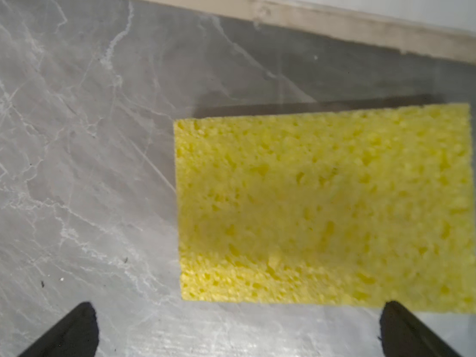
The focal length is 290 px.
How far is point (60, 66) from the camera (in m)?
0.16
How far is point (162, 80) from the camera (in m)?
0.15
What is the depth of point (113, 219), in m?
0.16
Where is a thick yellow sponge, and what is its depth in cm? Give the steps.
Position in the image: (326, 205)
Edge pixels: (178, 224), (474, 207)
Span in pixels = √((474 − 178)² + (224 − 207)²) = 296 px
Physical span ≈ 12.2 cm
Depth = focal length × physical span ÷ span in pixels = 290 × 12.2 ÷ 296 = 12.0 cm
